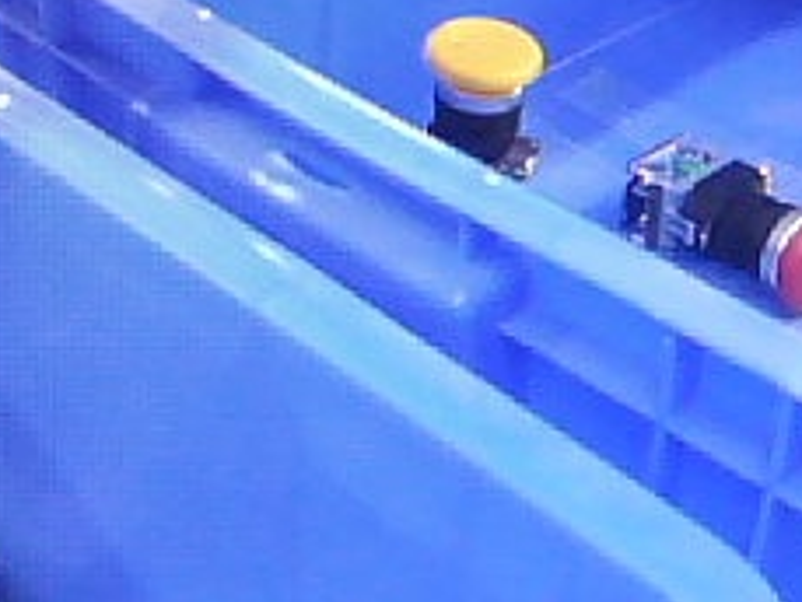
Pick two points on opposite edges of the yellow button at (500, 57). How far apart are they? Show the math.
Physical size: about 3.7 cm
Edge pixels: (429, 57), (544, 57)
Size in pixels = 544 - 429 = 115 px
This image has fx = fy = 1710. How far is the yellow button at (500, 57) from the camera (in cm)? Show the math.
Depth = focal length * physical size / size in pixels = 1710 * 3.7 / 115 = 55.0 cm
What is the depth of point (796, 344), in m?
0.312
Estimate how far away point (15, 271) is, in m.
0.359
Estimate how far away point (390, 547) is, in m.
0.309
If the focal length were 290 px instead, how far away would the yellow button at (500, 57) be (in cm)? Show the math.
Depth = focal length * physical size / size in pixels = 290 * 3.7 / 115 = 9.3 cm
